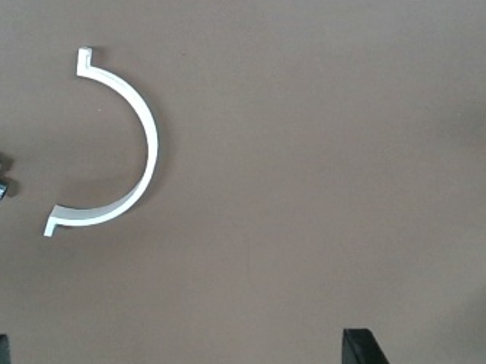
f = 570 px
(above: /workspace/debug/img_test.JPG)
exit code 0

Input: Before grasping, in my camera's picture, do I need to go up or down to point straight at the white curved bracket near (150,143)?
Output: up
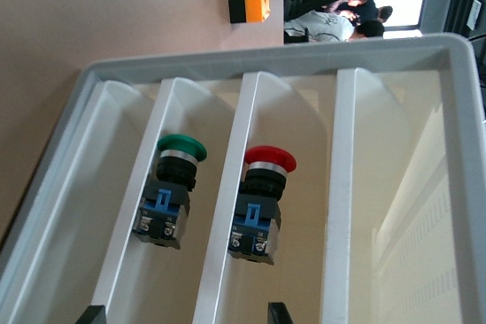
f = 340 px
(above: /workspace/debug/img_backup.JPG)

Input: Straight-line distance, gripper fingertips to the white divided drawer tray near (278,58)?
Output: 17.7 cm
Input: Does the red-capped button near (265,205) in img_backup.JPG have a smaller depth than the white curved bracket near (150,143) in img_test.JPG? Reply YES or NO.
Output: YES
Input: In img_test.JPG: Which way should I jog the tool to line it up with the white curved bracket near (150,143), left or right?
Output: left
